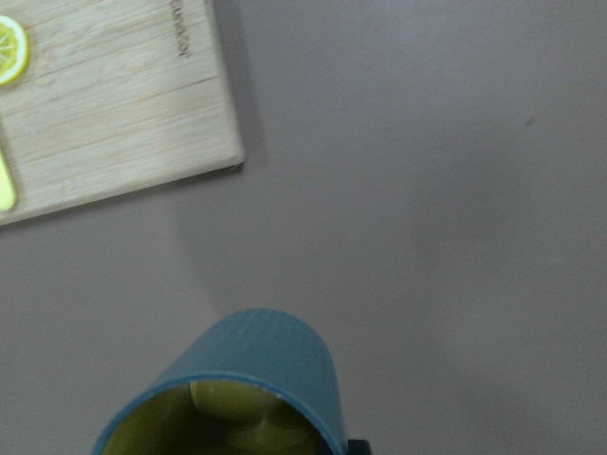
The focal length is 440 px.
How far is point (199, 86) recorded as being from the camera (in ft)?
1.076

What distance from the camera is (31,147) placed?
0.362 m

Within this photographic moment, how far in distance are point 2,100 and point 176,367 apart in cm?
35.1

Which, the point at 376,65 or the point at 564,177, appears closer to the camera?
the point at 564,177

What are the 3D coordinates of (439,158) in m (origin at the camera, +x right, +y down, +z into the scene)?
(0.093, -0.046, 0.302)

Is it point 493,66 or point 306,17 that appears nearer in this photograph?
point 493,66

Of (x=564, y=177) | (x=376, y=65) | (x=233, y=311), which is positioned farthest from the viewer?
(x=233, y=311)

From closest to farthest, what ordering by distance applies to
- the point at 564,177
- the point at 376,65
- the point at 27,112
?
the point at 564,177, the point at 376,65, the point at 27,112

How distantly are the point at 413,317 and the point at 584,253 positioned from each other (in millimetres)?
116

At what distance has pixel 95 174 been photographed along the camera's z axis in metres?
0.348

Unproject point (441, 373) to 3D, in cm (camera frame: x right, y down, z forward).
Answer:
(9.3, 10.1, 29.8)

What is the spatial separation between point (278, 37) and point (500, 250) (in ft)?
0.731

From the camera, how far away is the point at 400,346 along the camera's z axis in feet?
1.002

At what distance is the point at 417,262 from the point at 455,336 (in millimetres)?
55

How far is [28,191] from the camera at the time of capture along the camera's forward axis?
362 millimetres

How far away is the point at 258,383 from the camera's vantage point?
112mm

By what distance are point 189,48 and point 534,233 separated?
0.278 m

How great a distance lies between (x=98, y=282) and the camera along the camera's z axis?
36.5cm

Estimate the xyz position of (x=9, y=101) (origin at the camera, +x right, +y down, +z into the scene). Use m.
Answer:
(-0.248, -0.105, 0.368)

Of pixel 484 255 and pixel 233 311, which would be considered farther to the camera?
pixel 233 311

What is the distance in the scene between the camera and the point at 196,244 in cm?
34.5

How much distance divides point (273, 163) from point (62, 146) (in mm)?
176

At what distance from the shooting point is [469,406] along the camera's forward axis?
11.55 inches
